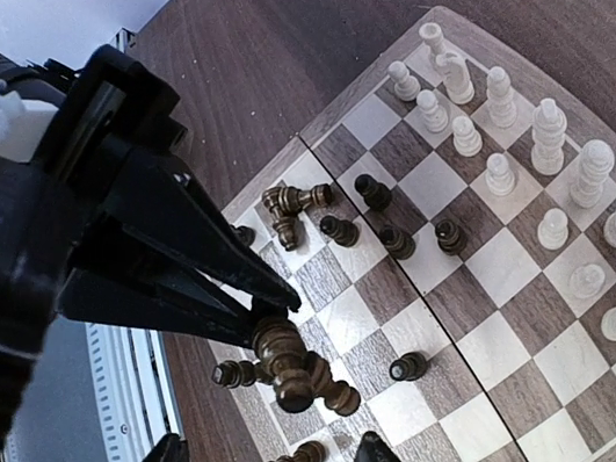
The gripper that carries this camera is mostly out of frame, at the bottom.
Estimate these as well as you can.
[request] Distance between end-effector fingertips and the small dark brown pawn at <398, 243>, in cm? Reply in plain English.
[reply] Right now, the small dark brown pawn at <398, 243> is 12.8 centimeters from the gripper tips.
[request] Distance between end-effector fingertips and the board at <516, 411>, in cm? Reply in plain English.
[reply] Right now, the board at <516, 411> is 13.8 centimeters from the gripper tips.
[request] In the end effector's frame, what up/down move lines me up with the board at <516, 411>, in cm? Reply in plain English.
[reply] The up/down offset of the board at <516, 411> from the tool axis, in the tool frame, is 5.0 centimeters down.
